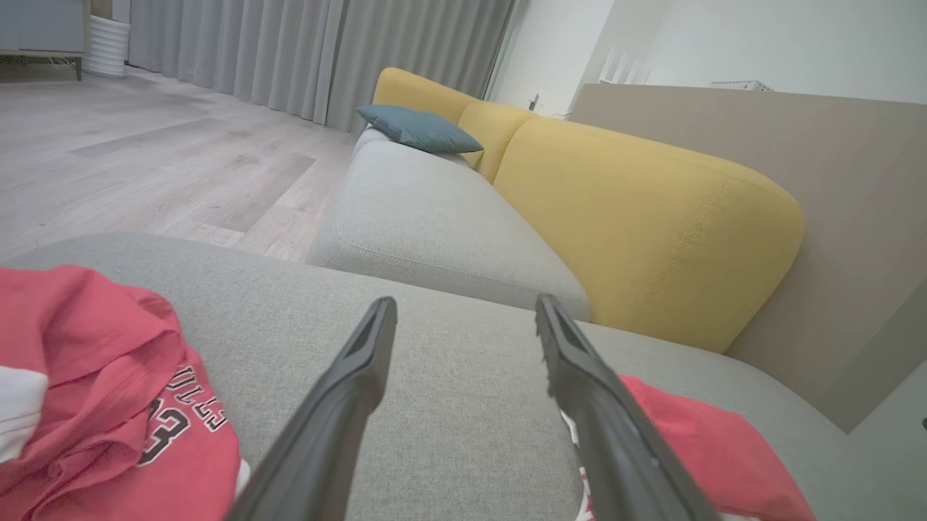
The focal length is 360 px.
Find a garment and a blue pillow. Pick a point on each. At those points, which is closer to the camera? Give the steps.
Garment: pixel (127, 456), depth ≈ 15.2 cm
Blue pillow: pixel (416, 129), depth ≈ 158.7 cm
Compare the depths: 15.2 < 158.7
Closer to the camera: garment
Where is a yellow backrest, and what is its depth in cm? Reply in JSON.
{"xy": [670, 226], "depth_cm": 65.6}
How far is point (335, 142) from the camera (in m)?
2.798
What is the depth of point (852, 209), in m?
0.637
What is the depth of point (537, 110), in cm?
217.0
